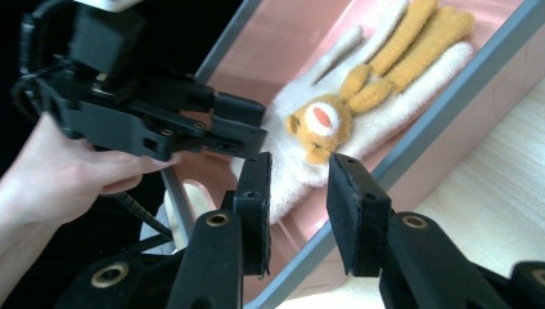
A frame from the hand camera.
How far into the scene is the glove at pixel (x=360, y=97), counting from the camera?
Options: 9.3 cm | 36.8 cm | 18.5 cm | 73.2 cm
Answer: 18.5 cm
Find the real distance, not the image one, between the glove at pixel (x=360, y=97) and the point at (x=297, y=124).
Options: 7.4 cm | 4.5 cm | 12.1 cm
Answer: 4.5 cm
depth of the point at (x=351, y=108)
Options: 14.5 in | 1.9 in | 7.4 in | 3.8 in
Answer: 7.4 in
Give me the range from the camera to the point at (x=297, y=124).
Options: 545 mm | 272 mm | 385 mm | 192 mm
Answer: 192 mm
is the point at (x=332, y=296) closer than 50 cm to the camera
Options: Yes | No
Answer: Yes
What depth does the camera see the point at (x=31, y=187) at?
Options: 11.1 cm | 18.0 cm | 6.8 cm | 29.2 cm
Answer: 18.0 cm
